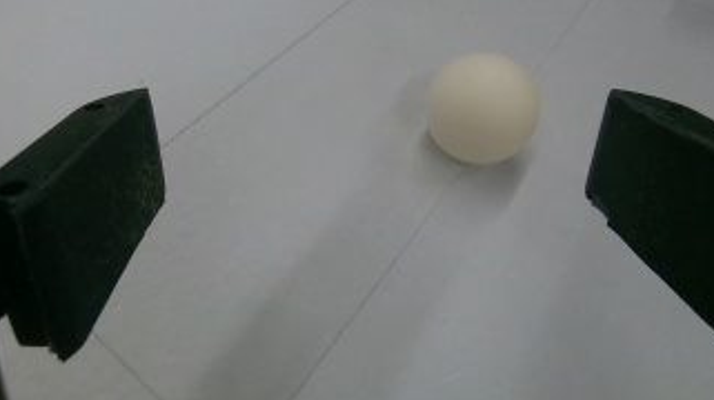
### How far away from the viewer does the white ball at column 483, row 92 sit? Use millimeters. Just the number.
162

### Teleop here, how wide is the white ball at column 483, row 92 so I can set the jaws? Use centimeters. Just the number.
3.8

